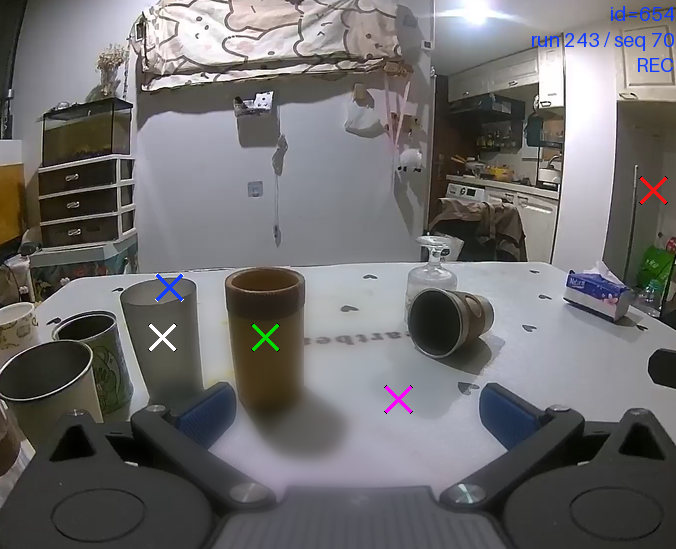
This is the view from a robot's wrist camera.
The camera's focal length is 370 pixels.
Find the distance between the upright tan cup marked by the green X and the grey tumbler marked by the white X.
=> They're about 3.8 in apart.
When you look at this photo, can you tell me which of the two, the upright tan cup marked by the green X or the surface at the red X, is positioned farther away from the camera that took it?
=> The surface at the red X is deeper.
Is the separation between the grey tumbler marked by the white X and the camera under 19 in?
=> yes
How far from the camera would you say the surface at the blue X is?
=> 13.4 in.
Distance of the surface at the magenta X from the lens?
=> 14.0 in from the camera.
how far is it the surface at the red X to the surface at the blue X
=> The distance is about 94.7 in.
